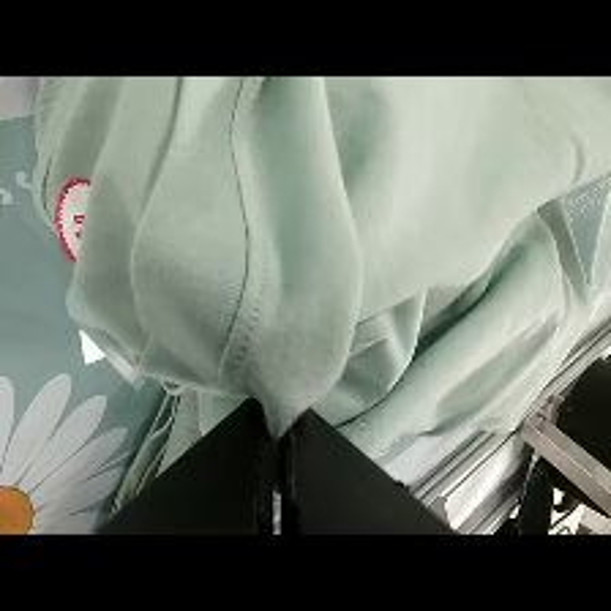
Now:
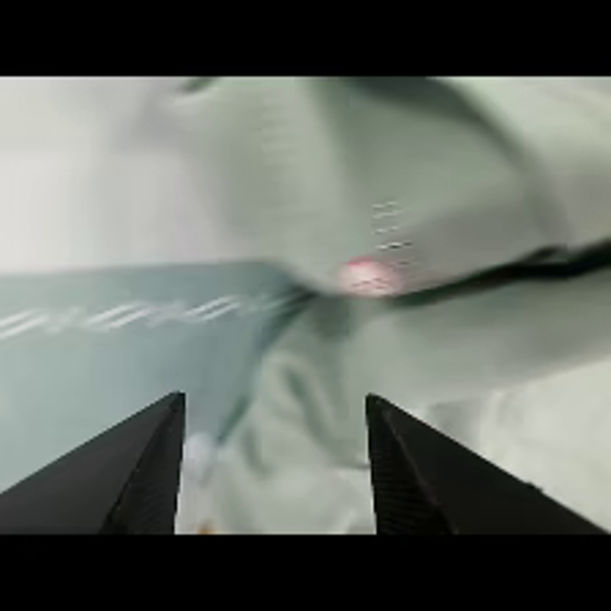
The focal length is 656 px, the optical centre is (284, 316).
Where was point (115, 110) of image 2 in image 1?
out of view
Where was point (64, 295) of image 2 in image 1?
out of view
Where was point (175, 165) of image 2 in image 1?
out of view
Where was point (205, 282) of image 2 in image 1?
out of view
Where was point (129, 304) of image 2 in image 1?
out of view
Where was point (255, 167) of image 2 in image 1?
out of view
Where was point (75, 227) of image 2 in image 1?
out of view
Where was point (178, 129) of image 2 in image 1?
out of view
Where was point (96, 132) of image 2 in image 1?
out of view
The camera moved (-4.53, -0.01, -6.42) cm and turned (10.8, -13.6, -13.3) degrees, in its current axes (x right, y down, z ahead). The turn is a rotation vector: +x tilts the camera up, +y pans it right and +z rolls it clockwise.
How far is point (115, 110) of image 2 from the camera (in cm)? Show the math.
Same point in image 1: out of view, so can't triangulate
Depth ≈ 20.7 cm
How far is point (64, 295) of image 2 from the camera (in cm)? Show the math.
Same point in image 1: out of view, so can't triangulate
Depth ≈ 22.0 cm
